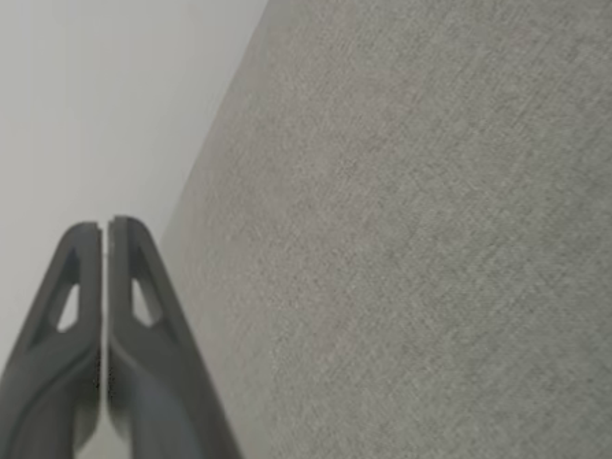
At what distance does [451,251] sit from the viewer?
0.231 metres

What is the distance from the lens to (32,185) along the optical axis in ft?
2.152

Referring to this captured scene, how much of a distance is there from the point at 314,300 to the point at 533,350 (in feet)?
0.328

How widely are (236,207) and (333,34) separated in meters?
0.105

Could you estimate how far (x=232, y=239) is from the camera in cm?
36.2

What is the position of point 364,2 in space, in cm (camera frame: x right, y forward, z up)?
(2.6, 29.8, 9.6)

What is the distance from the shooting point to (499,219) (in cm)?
21.8

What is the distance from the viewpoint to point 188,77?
0.638 m

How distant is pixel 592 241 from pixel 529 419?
0.155 ft

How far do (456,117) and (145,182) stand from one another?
19.66 inches

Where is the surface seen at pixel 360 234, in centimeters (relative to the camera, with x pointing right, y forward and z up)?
(1.9, 27.0, -0.1)

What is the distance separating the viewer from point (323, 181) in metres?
0.298

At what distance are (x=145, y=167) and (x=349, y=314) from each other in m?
0.459

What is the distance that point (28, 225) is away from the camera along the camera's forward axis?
682mm

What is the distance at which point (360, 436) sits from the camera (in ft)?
0.828

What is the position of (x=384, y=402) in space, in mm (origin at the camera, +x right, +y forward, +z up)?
(23, 245, -54)

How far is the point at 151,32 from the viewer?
0.601 meters
